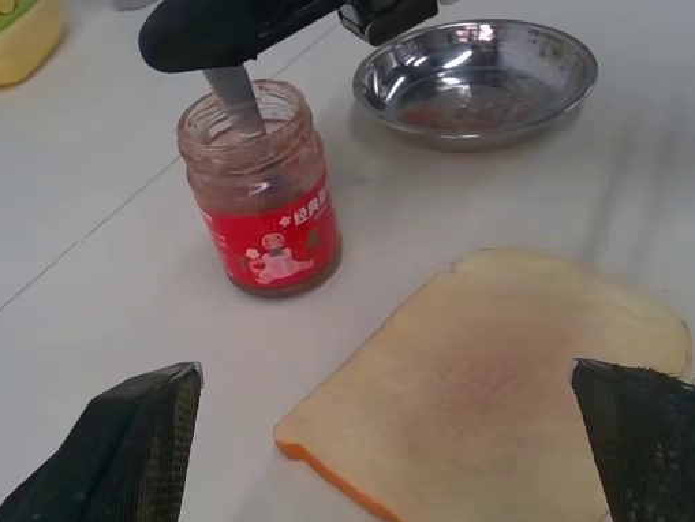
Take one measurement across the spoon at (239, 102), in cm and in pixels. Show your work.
True span ≈ 2.9 cm
Edges: (223, 69), (257, 137)
Span in pixels = √((257 − 223)² + (137 − 69)²) = 76 px
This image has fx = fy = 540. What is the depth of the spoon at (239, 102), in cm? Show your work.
Depth = focal length × true span ÷ span in pixels = 540 × 2.9 ÷ 76 = 20.6 cm
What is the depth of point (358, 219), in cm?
29.0
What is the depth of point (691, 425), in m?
0.07
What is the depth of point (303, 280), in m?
0.25
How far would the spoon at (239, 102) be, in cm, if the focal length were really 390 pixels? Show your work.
Depth = focal length × true span ÷ span in pixels = 390 × 2.9 ÷ 76 = 14.9 cm
